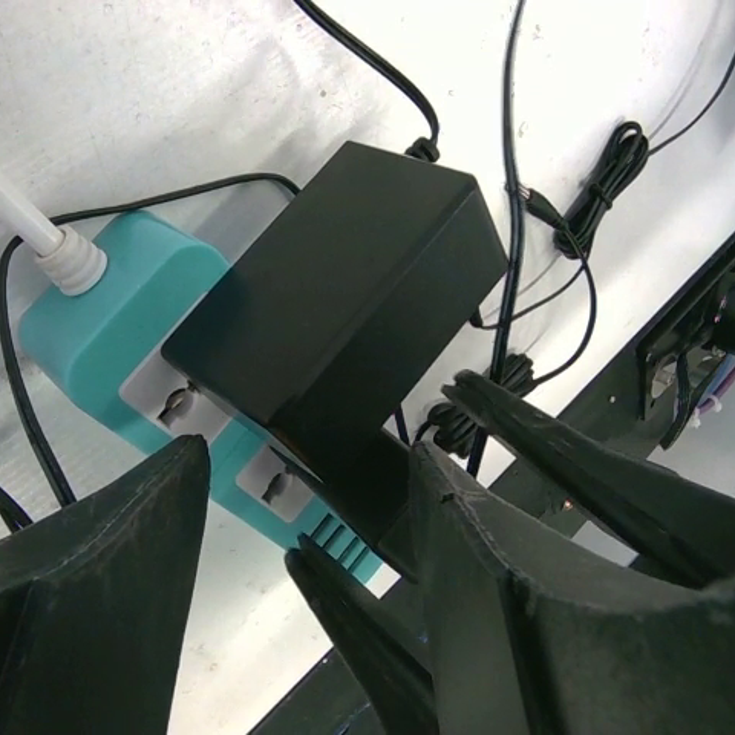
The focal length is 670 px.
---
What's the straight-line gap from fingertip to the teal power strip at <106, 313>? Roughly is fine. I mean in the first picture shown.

5 cm

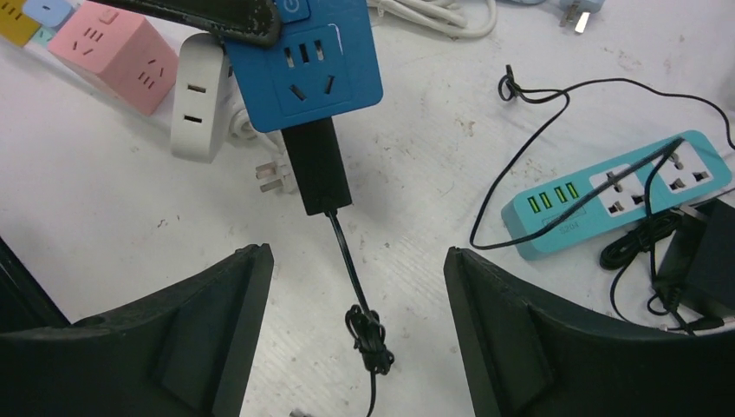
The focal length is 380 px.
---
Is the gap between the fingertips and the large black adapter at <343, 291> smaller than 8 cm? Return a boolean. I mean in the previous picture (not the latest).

true

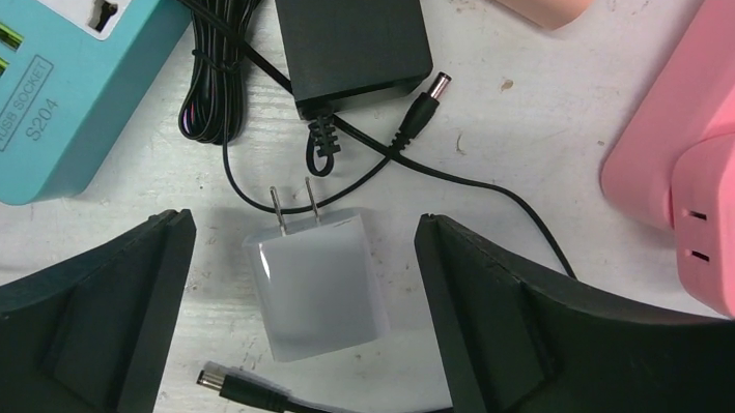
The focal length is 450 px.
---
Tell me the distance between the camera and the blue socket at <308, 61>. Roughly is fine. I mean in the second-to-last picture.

16 cm

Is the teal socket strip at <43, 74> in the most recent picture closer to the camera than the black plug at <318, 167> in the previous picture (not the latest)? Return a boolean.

true

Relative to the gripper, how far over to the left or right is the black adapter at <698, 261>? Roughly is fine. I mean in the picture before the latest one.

23 cm to the right

